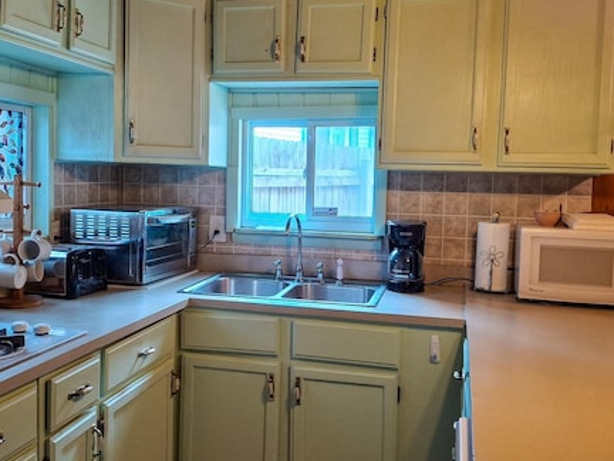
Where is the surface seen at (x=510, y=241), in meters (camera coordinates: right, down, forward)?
(0.87, 0.04, 2.77)

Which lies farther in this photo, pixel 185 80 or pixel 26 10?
pixel 185 80

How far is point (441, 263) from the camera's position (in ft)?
9.53

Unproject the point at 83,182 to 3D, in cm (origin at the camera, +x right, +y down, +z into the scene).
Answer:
(-105, -22, 290)

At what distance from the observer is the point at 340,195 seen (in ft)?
10.0

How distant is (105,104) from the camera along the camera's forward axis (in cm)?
259

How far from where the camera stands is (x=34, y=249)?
2162 mm

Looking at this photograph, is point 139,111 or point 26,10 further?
point 139,111

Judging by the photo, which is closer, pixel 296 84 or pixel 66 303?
pixel 66 303

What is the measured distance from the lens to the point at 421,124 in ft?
8.54

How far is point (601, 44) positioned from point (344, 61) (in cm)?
98

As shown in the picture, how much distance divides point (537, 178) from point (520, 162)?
0.98ft

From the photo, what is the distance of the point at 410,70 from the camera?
2.59 m

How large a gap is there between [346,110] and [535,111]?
824 mm

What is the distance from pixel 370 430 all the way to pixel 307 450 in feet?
0.84

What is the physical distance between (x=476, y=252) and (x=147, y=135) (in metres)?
1.50

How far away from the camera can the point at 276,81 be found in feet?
8.98

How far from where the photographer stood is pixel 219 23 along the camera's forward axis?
2.72m

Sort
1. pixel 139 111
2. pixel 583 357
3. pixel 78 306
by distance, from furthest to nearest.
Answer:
pixel 139 111
pixel 78 306
pixel 583 357

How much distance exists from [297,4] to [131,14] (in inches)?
27.6

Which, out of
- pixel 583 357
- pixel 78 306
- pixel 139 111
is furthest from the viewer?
pixel 139 111

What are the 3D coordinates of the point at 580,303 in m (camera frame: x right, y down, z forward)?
(1.05, 0.28, 2.52)

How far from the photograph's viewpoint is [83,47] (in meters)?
2.34
